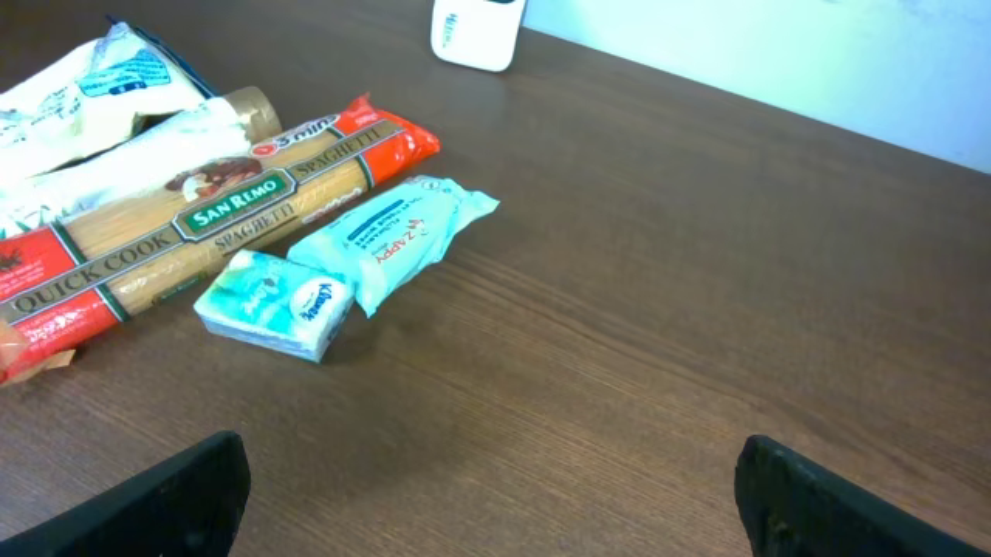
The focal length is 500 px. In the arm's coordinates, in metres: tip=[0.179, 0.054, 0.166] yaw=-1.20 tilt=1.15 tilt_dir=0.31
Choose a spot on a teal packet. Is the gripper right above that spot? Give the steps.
Teal packet: at (390, 237)
Where the gripper would land: below the picture
Gap right in the picture ≈ -0.048 m
Gap up in the picture ≈ 0.196 m
Picture right, in the arm's axes = (cos(yaw), sin(yaw)) = (cos(-1.20), sin(-1.20)) = (0.362, -0.932)
Picture up, in the arm's axes = (-sin(yaw), cos(yaw)) = (0.932, 0.362)
Move = gap right · picture right + gap up · picture up = -0.048 · (0.362, -0.932) + 0.196 · (0.932, 0.362) = (0.165, 0.116) m
Target = tip + move = (0.179, 0.054) + (0.165, 0.116) = (0.344, 0.170) m
Length of the move = √(0.165² + 0.116²) = 0.202 m
Lined up (within 0.02 m)? 0.202 ≥ 0.02, so no
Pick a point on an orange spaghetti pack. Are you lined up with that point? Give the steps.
Orange spaghetti pack: at (98, 265)
Where the gripper would land: below the picture
Gap right in the picture ≈ -0.212 m
Gap up in the picture ≈ 0.156 m
Picture right, in the arm's axes = (cos(yaw), sin(yaw)) = (cos(-1.20), sin(-1.20)) = (0.362, -0.932)
Picture up, in the arm's axes = (-sin(yaw), cos(yaw)) = (0.932, 0.362)
Move = gap right · picture right + gap up · picture up = -0.212 · (0.362, -0.932) + 0.156 · (0.932, 0.362) = (0.069, 0.254) m
Target = tip + move = (0.179, 0.054) + (0.069, 0.254) = (0.248, 0.308) m
Length of the move = √(0.069² + 0.254²) = 0.263 m
Lined up (within 0.02 m)? 0.263 ≥ 0.02, so no
